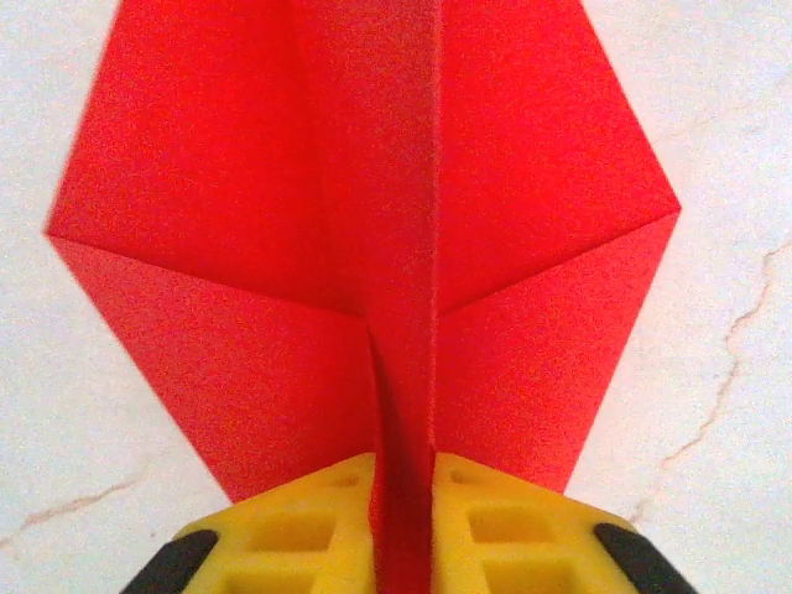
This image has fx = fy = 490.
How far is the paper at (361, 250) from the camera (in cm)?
11.1
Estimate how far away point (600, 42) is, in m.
0.111
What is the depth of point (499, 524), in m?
0.071
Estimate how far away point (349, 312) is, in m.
0.111
